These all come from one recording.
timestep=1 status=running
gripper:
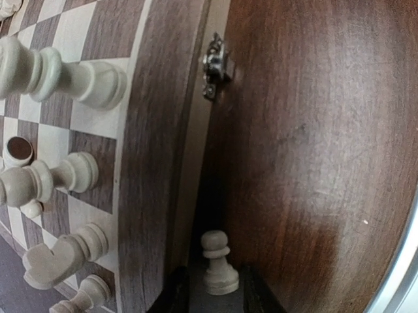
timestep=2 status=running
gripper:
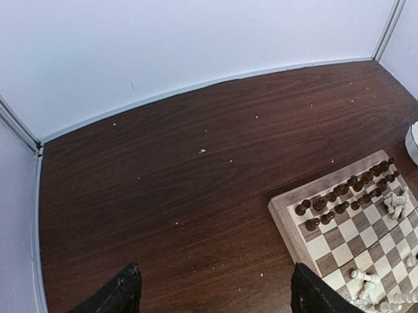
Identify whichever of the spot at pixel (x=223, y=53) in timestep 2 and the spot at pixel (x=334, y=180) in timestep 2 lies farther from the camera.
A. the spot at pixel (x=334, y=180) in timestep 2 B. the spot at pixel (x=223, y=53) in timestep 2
B
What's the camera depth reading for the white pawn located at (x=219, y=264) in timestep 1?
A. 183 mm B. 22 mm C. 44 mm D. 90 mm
D
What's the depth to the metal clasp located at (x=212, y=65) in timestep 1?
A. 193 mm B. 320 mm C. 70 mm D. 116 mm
C
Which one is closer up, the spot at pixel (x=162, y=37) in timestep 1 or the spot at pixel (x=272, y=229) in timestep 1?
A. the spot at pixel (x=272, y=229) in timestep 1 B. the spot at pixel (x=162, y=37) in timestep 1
B
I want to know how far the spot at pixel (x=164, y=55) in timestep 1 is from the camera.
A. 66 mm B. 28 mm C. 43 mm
A
